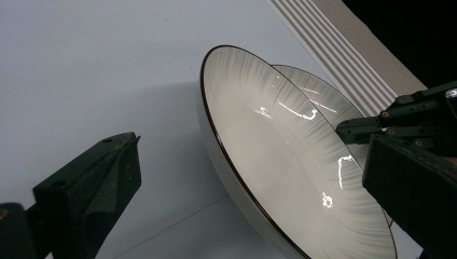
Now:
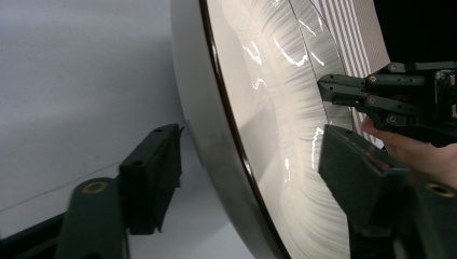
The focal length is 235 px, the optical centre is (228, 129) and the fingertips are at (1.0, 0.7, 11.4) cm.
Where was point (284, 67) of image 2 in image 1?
[301, 125]
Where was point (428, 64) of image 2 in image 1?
[434, 88]
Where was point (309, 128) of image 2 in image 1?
[338, 170]
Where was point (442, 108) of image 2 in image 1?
out of view
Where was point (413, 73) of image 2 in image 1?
[423, 100]
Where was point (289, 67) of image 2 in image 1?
[306, 124]
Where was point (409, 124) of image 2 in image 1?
[437, 144]
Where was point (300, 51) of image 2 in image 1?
[311, 109]
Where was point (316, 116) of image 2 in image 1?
[342, 157]
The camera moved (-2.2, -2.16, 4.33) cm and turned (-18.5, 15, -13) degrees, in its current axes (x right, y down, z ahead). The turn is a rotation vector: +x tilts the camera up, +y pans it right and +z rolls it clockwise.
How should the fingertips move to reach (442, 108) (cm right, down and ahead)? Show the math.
In image 1: out of view, so can't triangulate
Depth ≈ 18.5 cm
Right of the camera ≈ 17.0 cm
Down from the camera ≈ -1.7 cm
Offset = (right, down, depth) - fingertips = (17.0, -1.7, 18.5) - (1.0, 0.7, 11.4) = (16.0, -2.4, 7.1) cm
If I closed now, would that point be between the fingertips? no
